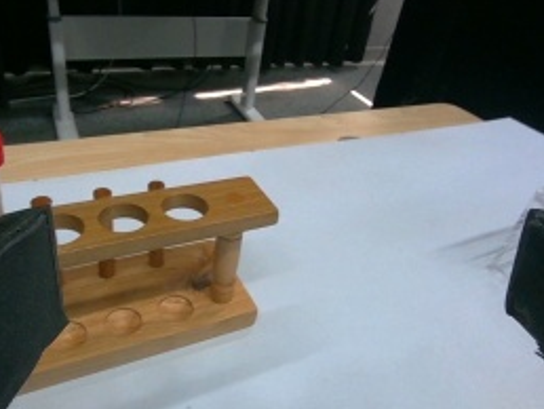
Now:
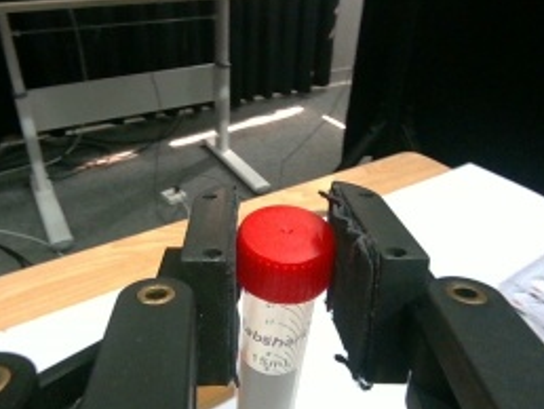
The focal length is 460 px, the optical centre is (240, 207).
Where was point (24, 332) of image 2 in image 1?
[54, 182]
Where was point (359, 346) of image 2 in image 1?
on the gripper
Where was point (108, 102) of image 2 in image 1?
[140, 40]
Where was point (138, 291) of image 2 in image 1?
on the gripper
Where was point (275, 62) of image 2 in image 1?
[311, 29]
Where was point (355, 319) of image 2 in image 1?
on the gripper
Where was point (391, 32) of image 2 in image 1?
[437, 4]
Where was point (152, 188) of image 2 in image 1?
hidden
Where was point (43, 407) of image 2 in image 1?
on the gripper
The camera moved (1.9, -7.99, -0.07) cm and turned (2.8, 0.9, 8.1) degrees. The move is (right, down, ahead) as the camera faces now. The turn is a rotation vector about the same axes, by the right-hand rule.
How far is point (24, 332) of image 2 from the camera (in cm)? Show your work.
In image 1: (54, 182)
Lens distortion: small
Without the rotation = (54, 182) rotated by (-2.8, -0.9, -8.1) degrees = (45, 231)
Shift in y = 231 - 332 = -101 px
Pixels from centre = 231 - 207 = 24 px
Depth = (focal length * move down - pixels from centre * move ahead) / shift = (460 * (-7.99) - 24 * (-0.07)) / (-101) = (-3675.4 - (-1.68)) / (-101) = -3673.72 / (-101) = 36.4 cm
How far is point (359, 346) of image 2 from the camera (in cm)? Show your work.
In image 1: it moves with the camera, so can't triangulate
Depth by eye: about 7.5 cm
